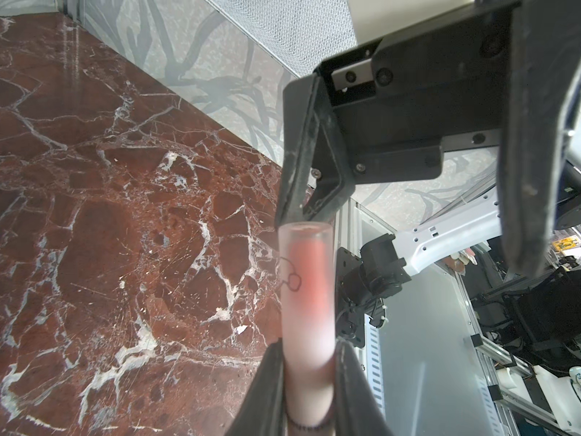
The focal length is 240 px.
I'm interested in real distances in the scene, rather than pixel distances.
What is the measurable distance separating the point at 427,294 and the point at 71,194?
81.1cm

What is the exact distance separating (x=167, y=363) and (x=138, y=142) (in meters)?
0.344

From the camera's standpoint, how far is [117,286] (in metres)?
0.315

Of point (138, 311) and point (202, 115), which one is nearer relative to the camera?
point (138, 311)

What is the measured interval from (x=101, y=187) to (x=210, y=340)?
25.7cm

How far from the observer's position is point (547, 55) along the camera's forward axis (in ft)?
0.198

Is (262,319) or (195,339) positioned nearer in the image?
(195,339)

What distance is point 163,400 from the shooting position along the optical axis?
27.7 centimetres

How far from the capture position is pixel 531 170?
0.056 meters

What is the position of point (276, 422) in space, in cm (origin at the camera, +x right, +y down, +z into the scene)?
(-0.3, 5.3, 6.8)

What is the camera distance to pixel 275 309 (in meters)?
0.407

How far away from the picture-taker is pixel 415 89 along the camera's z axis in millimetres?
107

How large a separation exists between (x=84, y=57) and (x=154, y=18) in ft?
0.563

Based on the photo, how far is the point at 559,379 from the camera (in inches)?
26.00

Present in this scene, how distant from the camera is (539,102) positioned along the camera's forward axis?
0.059 m

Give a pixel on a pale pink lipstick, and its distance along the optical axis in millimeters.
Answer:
(307, 295), 78 millimeters

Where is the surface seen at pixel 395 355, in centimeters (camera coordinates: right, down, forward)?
(21.8, 26.5, 48.8)

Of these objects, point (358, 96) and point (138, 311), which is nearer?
point (358, 96)
